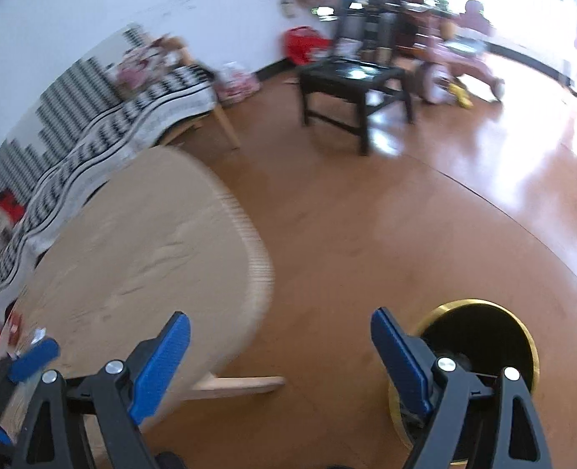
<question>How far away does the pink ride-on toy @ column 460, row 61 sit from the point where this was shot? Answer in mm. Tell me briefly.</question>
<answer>The pink ride-on toy @ column 460, row 61 sits about 836 mm away.</answer>
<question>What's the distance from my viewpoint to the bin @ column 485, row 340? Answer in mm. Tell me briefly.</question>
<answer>Its depth is about 331 mm.</answer>
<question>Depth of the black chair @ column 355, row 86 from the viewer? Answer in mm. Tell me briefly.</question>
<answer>That's 747 mm.</answer>
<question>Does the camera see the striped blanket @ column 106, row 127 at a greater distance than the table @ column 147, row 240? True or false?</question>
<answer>true</answer>
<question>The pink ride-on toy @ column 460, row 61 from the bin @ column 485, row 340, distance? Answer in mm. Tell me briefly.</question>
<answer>Somewhere around 1284 mm.</answer>
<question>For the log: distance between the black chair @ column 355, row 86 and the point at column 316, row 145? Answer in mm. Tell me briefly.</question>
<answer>Roughly 336 mm.</answer>
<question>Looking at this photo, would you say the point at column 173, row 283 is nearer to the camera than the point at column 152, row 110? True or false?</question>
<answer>true</answer>
